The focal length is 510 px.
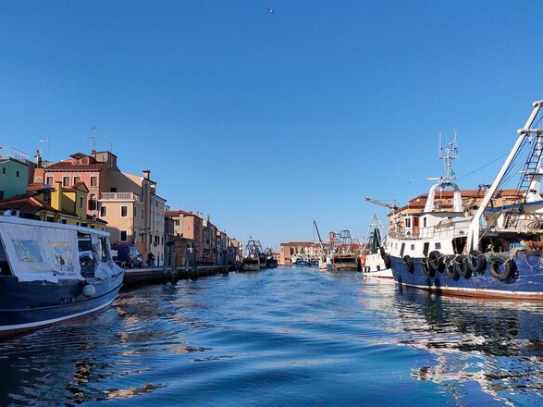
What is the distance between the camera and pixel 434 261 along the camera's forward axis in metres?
34.5

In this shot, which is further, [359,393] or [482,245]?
[482,245]

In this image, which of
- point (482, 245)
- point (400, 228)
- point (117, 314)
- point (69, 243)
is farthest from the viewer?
point (400, 228)

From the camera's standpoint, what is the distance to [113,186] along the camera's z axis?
64.2 m

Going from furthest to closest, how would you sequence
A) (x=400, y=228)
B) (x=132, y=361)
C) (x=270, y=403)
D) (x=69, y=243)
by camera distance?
1. (x=400, y=228)
2. (x=69, y=243)
3. (x=132, y=361)
4. (x=270, y=403)

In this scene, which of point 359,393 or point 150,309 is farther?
point 150,309

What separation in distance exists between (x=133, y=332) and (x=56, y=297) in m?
2.79

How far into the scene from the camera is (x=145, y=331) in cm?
1749

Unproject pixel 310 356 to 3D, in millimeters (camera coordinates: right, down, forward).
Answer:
(992, 3913, 12933)

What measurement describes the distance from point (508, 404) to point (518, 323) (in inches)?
460

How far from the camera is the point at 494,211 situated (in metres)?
33.8

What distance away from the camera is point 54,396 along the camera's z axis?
30.3 feet

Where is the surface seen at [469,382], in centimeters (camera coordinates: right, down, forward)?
(391, 354, 1000)

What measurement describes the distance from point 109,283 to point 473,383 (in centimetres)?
1768

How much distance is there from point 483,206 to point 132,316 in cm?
2109

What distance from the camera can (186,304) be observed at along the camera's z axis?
2827 centimetres

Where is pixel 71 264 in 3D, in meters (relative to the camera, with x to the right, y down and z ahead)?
(-7.50, 2.28, 19.00)

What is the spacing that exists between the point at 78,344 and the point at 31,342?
1.26 m

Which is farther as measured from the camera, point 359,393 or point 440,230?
point 440,230

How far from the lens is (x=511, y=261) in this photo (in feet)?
89.8

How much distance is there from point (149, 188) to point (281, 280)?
2178 centimetres

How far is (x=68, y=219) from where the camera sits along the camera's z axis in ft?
155

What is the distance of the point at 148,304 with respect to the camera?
27.9m
